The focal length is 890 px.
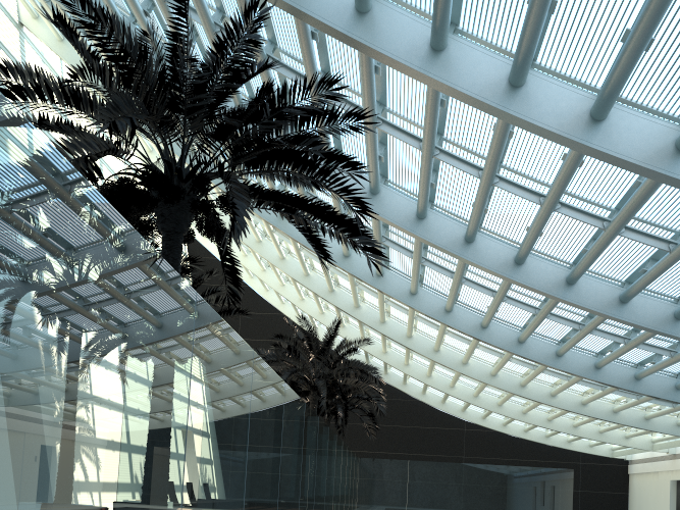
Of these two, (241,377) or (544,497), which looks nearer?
(241,377)

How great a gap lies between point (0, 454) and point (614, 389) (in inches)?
856

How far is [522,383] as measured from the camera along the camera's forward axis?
27.0 metres

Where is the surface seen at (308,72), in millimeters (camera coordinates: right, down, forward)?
(-452, -2498, 13052)

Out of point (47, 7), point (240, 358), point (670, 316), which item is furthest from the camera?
point (47, 7)

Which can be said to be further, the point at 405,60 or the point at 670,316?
the point at 670,316

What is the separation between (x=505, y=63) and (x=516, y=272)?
244 inches

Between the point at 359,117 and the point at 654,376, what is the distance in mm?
13509

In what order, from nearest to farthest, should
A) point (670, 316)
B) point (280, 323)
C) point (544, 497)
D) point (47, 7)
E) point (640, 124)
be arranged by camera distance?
point (640, 124) < point (670, 316) < point (47, 7) < point (544, 497) < point (280, 323)

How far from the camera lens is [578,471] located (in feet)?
127

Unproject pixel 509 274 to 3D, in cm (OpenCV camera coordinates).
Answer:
(297, 37, 1588)

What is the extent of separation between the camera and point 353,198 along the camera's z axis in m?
10.2

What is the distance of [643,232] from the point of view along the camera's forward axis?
1288 centimetres

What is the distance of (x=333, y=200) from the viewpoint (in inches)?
722

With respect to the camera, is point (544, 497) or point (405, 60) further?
point (544, 497)

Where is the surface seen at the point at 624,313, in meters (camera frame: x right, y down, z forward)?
(4.92, 1.03, 15.59)

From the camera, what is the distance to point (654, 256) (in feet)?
46.6

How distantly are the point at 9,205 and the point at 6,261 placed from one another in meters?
0.23

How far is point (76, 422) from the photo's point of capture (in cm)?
433

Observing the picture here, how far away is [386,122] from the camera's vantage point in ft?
44.6

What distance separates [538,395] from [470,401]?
6304 mm

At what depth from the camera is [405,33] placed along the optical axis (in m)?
10.5

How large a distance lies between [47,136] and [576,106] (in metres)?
18.2
